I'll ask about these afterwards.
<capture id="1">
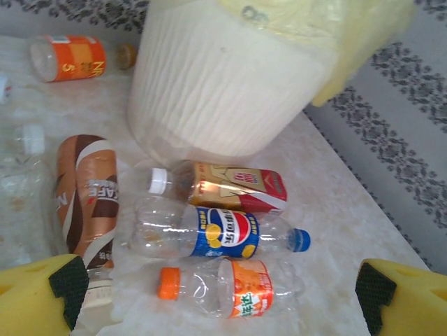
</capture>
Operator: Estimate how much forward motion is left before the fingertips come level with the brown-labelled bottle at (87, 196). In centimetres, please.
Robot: 14.7 cm
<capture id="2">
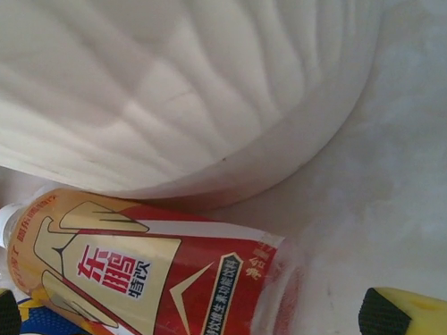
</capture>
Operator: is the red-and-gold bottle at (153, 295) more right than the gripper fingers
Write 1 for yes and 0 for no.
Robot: 0
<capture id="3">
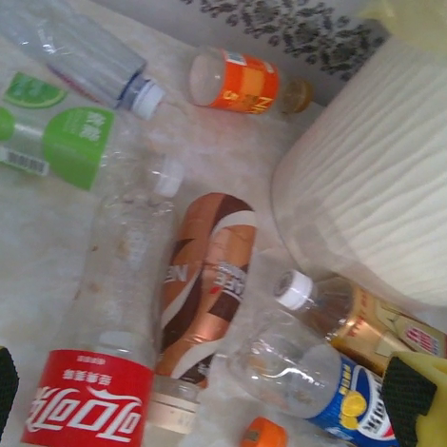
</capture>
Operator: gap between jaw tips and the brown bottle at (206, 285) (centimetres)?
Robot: 15.7 cm
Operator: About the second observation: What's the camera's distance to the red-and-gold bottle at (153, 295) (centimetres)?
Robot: 13.4 cm
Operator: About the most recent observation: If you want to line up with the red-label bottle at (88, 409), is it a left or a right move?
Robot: left
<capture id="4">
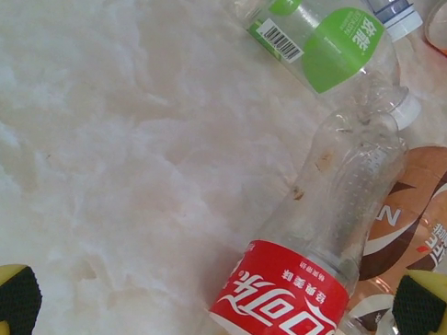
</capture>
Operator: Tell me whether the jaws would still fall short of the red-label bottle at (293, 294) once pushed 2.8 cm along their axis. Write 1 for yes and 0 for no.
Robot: 1
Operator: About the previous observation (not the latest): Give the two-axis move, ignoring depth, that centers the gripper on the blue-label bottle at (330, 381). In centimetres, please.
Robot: right 9.1 cm, down 13.1 cm
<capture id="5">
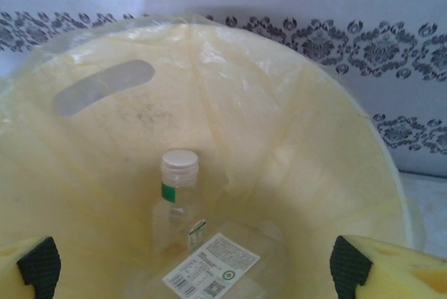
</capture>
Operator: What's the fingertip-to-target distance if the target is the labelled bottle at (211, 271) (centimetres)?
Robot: 23.5 cm
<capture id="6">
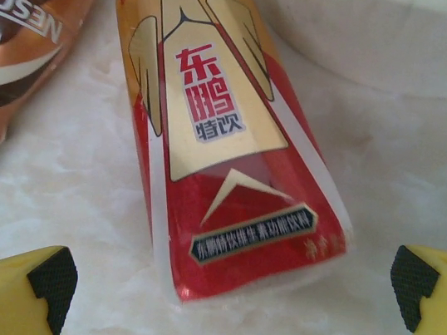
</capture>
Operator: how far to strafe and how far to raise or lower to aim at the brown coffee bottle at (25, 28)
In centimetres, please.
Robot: left 10.1 cm, up 5.3 cm
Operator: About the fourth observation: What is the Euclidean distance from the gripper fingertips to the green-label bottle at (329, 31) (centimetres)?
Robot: 19.2 cm
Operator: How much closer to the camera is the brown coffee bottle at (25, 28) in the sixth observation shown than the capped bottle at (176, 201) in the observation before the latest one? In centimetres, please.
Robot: 18.5 cm
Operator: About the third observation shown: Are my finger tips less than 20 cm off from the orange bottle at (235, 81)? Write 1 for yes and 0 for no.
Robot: 0
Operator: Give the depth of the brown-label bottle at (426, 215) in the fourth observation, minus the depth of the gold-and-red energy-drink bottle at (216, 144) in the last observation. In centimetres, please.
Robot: 12.4 cm
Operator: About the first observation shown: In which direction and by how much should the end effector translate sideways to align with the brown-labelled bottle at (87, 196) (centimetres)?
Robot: left 12.4 cm
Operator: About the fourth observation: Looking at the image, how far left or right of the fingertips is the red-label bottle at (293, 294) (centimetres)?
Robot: right 3.7 cm
